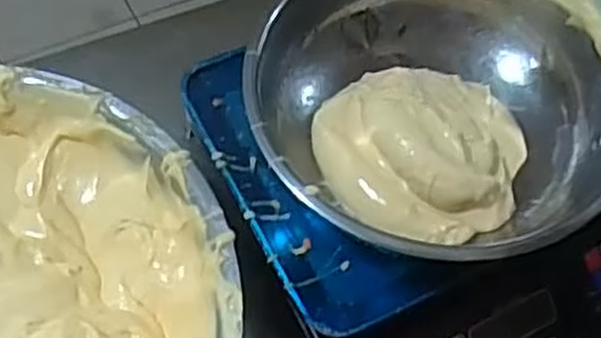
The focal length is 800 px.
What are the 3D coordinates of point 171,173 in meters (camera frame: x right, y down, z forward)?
(-0.088, 0.003, 0.544)

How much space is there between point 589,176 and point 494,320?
12.0cm

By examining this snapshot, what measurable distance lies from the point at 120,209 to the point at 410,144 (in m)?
0.216

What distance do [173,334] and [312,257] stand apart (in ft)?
0.353

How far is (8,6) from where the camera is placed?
1739 millimetres

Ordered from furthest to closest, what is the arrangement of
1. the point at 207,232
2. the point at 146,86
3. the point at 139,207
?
the point at 146,86 > the point at 139,207 > the point at 207,232

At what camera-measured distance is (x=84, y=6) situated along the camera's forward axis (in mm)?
1749

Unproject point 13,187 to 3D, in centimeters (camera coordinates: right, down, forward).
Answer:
(-21.0, 1.4, 58.6)

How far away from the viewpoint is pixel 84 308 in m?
0.547

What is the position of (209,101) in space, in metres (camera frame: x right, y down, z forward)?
(-0.069, -0.051, 0.604)

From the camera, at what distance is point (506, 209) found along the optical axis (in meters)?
0.557

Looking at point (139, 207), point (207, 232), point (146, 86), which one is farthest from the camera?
point (146, 86)

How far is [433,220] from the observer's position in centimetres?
54.1

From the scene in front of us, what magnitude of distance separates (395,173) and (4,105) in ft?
0.944

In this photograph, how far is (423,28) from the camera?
63.4cm

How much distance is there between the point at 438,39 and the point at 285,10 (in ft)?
0.477

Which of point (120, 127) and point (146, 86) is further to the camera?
point (146, 86)

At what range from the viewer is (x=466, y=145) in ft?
1.800

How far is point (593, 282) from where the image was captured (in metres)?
0.593

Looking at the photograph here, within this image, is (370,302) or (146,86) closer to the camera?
(370,302)

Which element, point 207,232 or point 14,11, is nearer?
point 207,232

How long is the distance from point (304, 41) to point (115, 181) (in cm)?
17.4

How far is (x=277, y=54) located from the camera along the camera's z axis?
1.828ft
